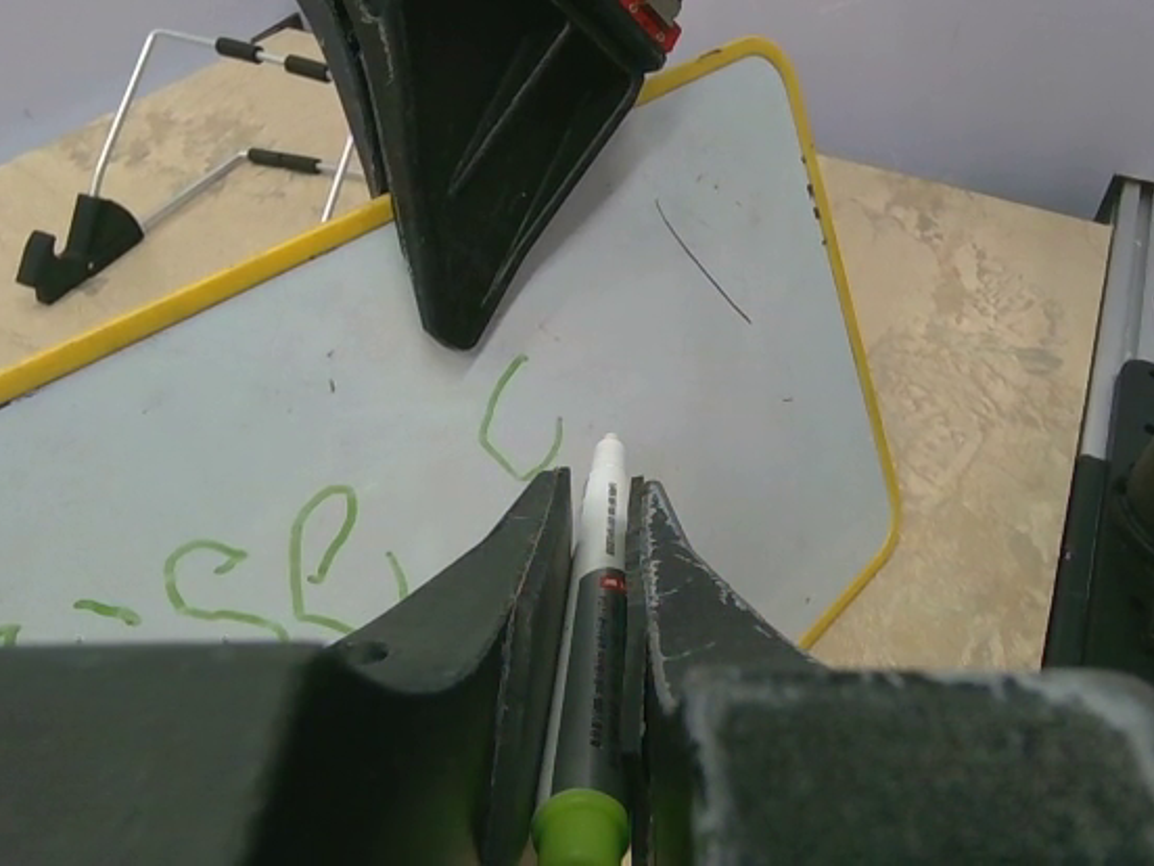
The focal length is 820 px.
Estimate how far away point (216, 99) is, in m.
0.629
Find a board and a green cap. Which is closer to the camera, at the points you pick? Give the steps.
Board: pixel (251, 459), depth ≈ 17.4 cm
Green cap: pixel (582, 829), depth ≈ 8.6 cm
Compare the depths: 8.6 < 17.4
Closer: green cap
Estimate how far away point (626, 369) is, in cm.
23.7
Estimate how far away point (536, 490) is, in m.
0.135
